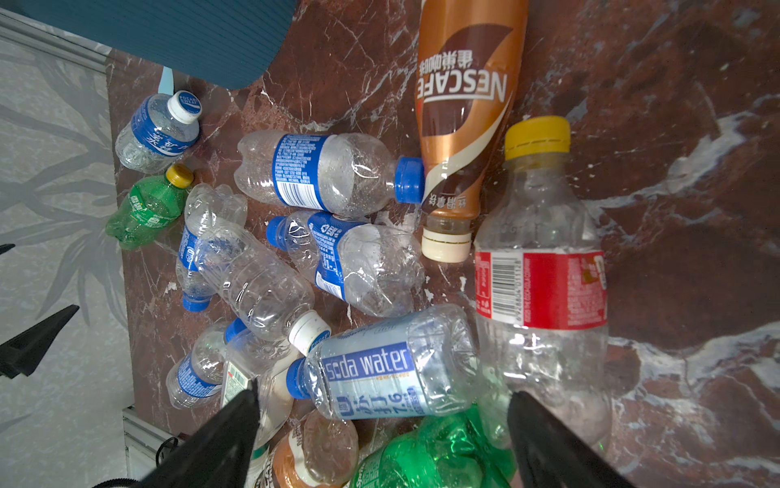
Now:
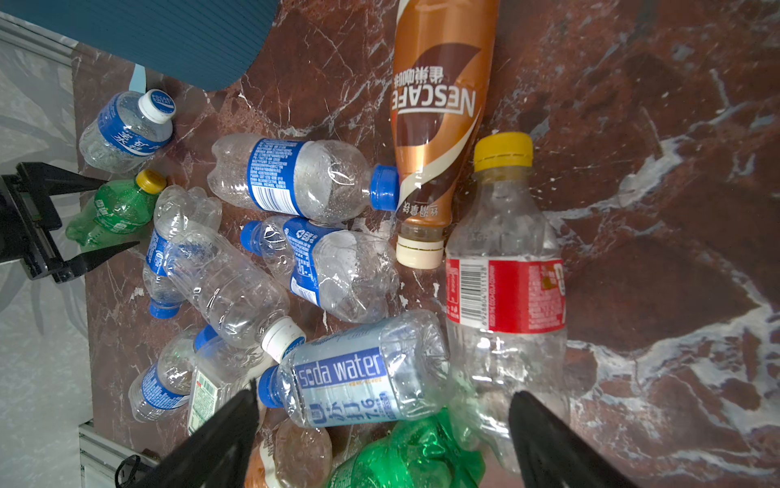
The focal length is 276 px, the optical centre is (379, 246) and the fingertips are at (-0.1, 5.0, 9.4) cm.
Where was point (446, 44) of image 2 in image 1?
[475, 26]
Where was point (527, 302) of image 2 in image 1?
[566, 297]
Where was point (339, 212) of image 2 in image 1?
[363, 206]
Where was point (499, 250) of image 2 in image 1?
[535, 242]
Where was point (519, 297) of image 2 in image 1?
[556, 292]
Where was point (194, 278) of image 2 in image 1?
[223, 273]
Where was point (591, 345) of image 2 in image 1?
[634, 342]
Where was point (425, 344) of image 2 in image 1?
[453, 339]
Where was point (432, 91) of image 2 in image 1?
[461, 76]
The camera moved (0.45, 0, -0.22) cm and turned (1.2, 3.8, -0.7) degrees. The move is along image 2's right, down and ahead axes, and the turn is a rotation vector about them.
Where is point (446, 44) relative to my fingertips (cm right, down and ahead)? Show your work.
Match in image 1: (475, 26)
Lens distortion: small
With the camera's turn undone = (475, 26) rotated by (-1.2, -3.8, 0.7) degrees = (456, 41)
Disparity in x = 456 - 446 = 10 px
Pixels from centre = 456 - 379 = 77 px
Depth = (focal length * move right - pixels from centre * move ahead) / disparity = (276 * 0.45 - 77 * (-0.22)) / 10 = (124.2 - (-16.94)) / 10 = 141.14 / 10 = 14.1 cm
Right of the camera: about 3.4 cm
Down from the camera: about -9.7 cm
Offset = (right, down, depth) - fingertips = (3.4, -9.7, 14.1) - (-0.1, 5.0, 9.4) = (3.5, -14.7, 4.7) cm
Would closing now pinch that exact spot? no
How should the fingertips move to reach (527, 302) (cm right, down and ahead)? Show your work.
Match in image 1: (566, 297)
Lens distortion: small
With the camera's turn undone = (566, 297) rotated by (-1.2, -3.8, 0.7) degrees = (540, 303)
Disparity in x = 540 - 527 = 13 px
Pixels from centre = 540 - 379 = 161 px
Depth = (focal length * move right - pixels from centre * move ahead) / disparity = (276 * 0.45 - 161 * (-0.22)) / 13 = (124.2 - (-35.42)) / 13 = 159.62 / 13 = 12.3 cm
Right of the camera: about 6.7 cm
Down from the camera: about 2.3 cm
Offset = (right, down, depth) - fingertips = (6.7, 2.3, 12.3) - (-0.1, 5.0, 9.4) = (6.8, -2.7, 2.9) cm
Would closing now pinch that exact spot? no
